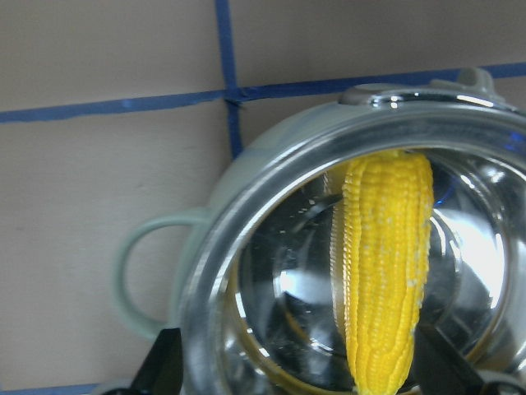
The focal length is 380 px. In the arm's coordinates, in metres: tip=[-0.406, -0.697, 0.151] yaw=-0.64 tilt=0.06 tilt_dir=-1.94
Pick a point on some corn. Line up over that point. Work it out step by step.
Corn: at (388, 185)
Going straight down, the gripper lands at: (281, 253)
Error right in the image ≈ 0.055 m
Error up in the image ≈ 0.056 m
Image right, in the arm's axes = (cos(yaw), sin(yaw)) = (cos(-0.64), sin(-0.64)) = (0.802, -0.597)
Image up, in the arm's axes = (-sin(yaw), cos(yaw)) = (0.597, 0.802)
Move = error right · image right + error up · image up = 0.055 · (0.802, -0.597) + 0.056 · (0.597, 0.802) = (0.078, 0.012) m
Target = tip + move = (-0.406, -0.697) + (0.078, 0.012) = (-0.328, -0.685) m
Distance to move = √(0.078² + 0.012²) = 0.079 m
Already lined up (within 0.02 m)? 0.079 ≥ 0.02, so no
